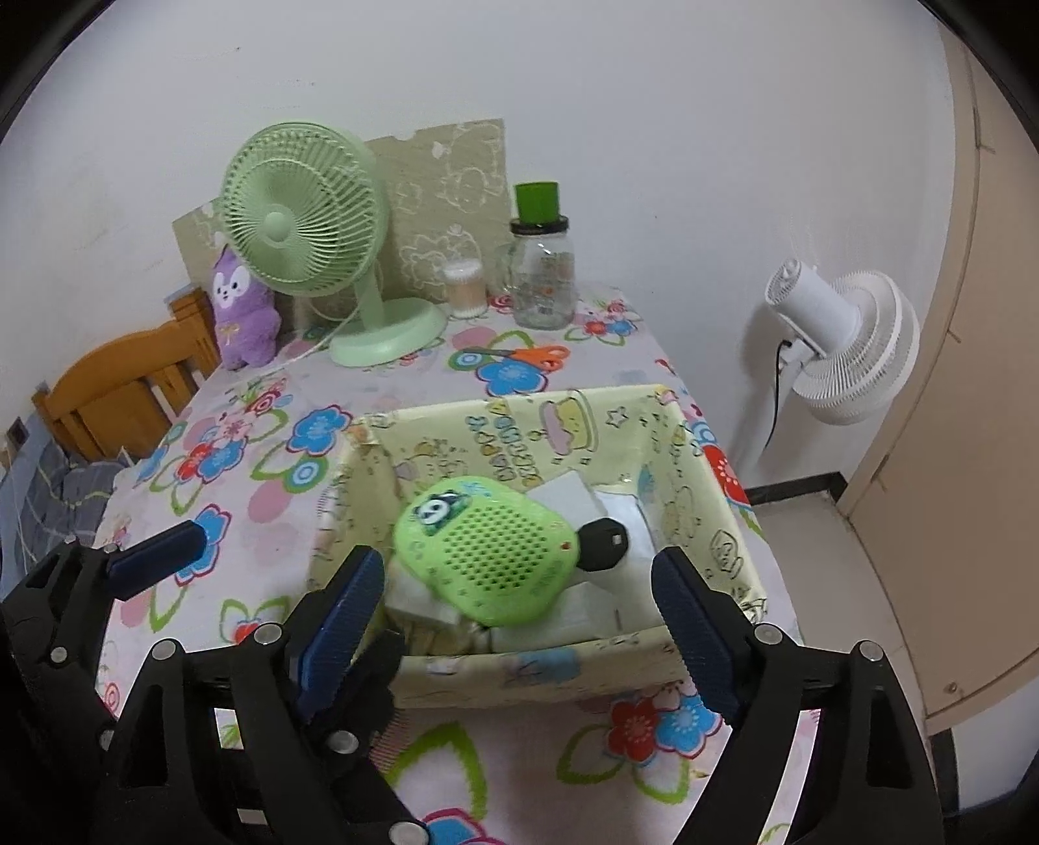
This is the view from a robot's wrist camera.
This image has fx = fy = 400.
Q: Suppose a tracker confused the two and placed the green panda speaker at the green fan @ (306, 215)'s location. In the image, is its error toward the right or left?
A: left
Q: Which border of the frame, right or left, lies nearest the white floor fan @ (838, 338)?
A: right
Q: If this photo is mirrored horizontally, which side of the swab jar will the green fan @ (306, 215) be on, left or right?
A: right
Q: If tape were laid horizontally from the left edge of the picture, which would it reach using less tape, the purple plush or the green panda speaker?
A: the purple plush
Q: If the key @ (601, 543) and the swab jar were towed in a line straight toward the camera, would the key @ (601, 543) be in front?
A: yes
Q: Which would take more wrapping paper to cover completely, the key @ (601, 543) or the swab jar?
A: the swab jar
